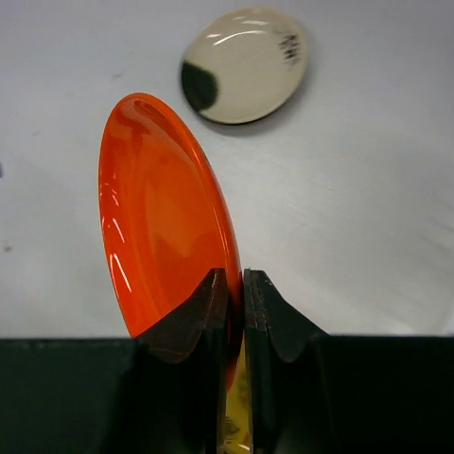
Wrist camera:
### What's the distance from my viewpoint to the cream plate?
45.5 centimetres

### How wide must the gripper open to fit around the cream plate?
15.5 centimetres

